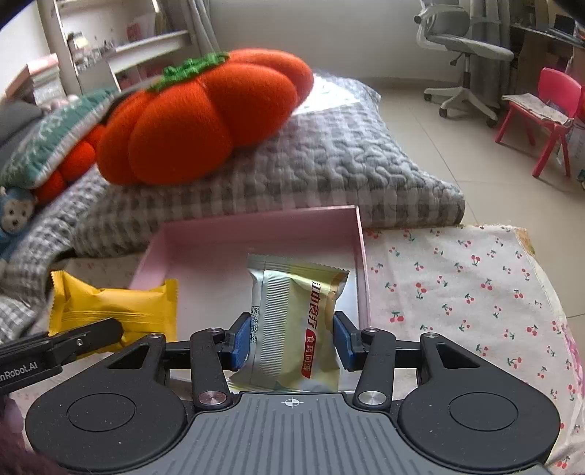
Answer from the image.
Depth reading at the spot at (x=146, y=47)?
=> 102.4 cm.
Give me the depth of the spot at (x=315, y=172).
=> 32.7 cm.
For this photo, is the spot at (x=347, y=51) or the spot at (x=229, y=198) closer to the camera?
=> The spot at (x=229, y=198).
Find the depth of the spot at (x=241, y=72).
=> 29.4 cm.
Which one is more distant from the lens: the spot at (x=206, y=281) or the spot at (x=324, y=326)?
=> The spot at (x=206, y=281).
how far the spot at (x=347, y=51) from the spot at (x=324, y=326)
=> 212.5 cm.
